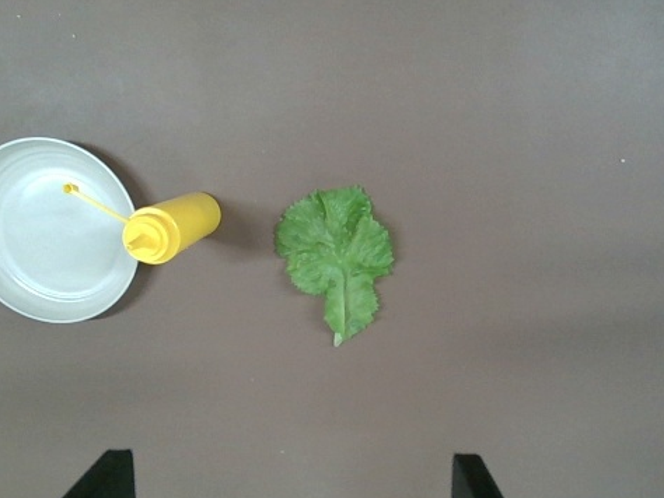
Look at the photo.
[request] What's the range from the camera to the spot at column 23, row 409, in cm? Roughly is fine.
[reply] 64 cm.
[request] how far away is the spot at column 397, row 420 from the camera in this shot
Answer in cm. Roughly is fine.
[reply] 61 cm.
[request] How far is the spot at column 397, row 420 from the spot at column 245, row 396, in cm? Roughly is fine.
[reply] 18 cm.
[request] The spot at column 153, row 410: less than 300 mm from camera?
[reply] No.
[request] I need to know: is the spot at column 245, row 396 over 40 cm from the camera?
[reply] Yes.
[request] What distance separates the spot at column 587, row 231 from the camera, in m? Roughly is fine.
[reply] 0.56 m.
